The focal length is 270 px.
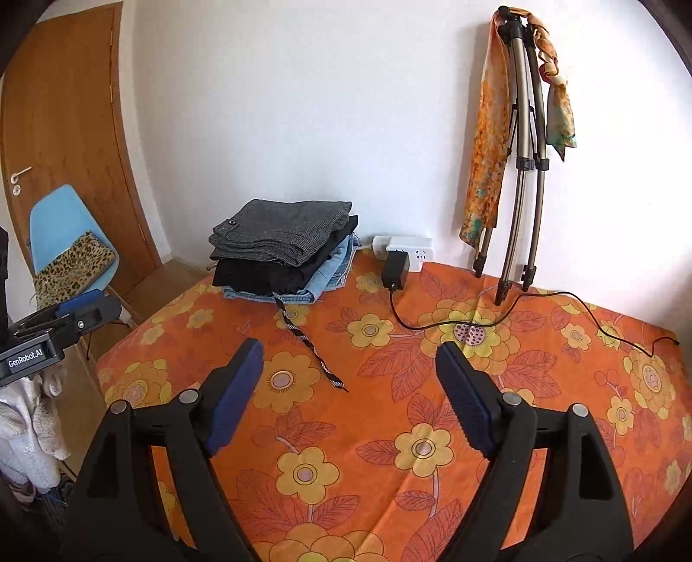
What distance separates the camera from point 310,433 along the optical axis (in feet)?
0.892

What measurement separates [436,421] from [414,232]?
387mm

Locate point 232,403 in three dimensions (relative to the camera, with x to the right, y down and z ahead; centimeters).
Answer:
(-3.9, 4.4, 7.6)

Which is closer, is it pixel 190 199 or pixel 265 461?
pixel 265 461

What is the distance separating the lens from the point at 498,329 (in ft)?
1.238

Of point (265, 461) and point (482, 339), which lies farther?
point (482, 339)

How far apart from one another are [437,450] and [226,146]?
91.8cm

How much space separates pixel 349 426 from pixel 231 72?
0.882 meters

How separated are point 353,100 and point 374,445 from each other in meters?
0.585

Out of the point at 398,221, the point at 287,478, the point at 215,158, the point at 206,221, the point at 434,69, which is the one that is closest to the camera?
the point at 287,478

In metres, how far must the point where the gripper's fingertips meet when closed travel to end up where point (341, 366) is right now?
0.248

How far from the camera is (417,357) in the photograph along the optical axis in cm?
35.7

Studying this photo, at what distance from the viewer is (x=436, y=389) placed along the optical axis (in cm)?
30.6

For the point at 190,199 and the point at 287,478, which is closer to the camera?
the point at 287,478

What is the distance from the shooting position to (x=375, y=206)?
56.8 centimetres

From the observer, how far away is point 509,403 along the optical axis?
0.067 metres

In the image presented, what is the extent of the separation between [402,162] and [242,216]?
354mm

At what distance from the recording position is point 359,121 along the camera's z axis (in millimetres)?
482

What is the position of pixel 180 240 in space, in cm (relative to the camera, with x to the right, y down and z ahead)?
(-98.7, -18.7, 133.5)

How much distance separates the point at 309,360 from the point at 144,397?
29.8cm

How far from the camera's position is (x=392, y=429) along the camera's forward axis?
268 mm

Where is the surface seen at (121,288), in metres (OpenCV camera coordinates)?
(-1.428, 0.100, 1.226)

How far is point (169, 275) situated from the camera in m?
1.384

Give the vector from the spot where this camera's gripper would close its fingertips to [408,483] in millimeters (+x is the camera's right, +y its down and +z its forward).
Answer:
(62, 184, 78)

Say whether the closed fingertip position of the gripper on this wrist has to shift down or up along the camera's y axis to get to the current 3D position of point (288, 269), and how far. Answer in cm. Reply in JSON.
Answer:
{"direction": "up", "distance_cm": 4.2}

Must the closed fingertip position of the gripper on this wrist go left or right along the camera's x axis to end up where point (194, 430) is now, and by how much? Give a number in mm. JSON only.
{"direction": "left", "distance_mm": 45}

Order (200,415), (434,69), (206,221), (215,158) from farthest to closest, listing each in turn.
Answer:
(206,221)
(215,158)
(434,69)
(200,415)
